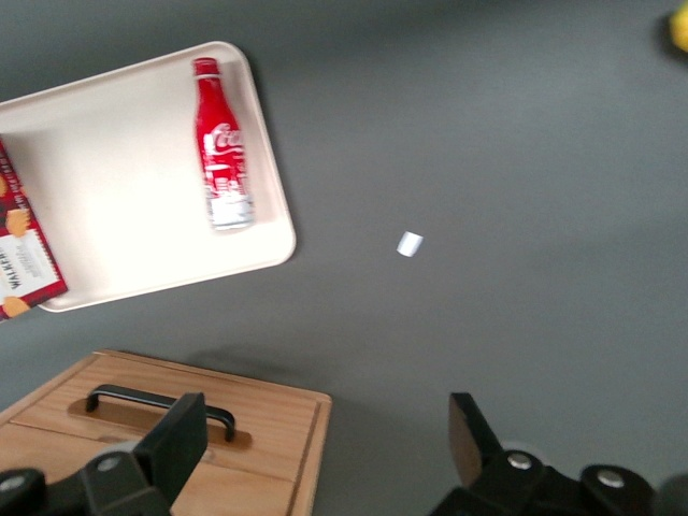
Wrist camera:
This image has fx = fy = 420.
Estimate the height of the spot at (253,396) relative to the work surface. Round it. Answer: Relative to the work surface, the height of the spot at (253,396) is 0.04 meters.
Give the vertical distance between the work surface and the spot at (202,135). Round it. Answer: Measured up from the work surface, the spot at (202,135) is at 0.04 meters.
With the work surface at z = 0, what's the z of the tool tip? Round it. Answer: The fingertips are 0.38 meters off the work surface.
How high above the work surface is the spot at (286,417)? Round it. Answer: Measured up from the work surface, the spot at (286,417) is at 0.07 meters.
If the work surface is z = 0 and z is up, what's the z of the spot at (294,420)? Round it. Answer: The spot at (294,420) is 0.07 meters above the work surface.
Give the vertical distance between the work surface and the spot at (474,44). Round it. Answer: The spot at (474,44) is 0.00 meters above the work surface.
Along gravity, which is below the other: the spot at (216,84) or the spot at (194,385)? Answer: The one that's lower is the spot at (216,84).
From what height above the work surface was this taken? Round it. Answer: The camera is 0.52 meters above the work surface.
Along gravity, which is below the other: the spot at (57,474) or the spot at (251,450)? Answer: The one that's lower is the spot at (251,450).
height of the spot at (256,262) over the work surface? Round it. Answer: The spot at (256,262) is 0.00 meters above the work surface.
